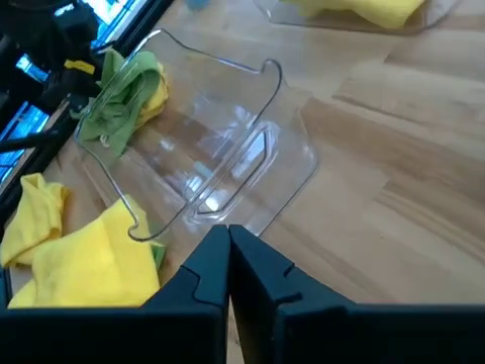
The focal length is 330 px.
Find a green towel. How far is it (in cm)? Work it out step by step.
Position in the image: (109, 122)
Edges: (104, 137), (139, 51)
Size in pixels = √((139 − 104)² + (137 − 51)²) = 93 px
True size ≈ 15.0 cm
Depth = focal length × true size ÷ size in pixels = 330 × 15.0 ÷ 93 = 53.2 cm
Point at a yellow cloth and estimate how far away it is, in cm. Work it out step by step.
Position in the image: (33, 228)
Edges: (23, 263), (48, 183)
Size in pixels = √((48 − 23)² + (263 − 183)²) = 84 px
True size ≈ 14.1 cm
Depth = focal length × true size ÷ size in pixels = 330 × 14.1 ÷ 84 = 55.4 cm
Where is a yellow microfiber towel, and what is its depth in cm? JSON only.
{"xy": [94, 267], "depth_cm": 34.1}
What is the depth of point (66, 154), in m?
0.67
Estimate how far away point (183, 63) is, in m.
0.55
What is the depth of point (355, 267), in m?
0.24
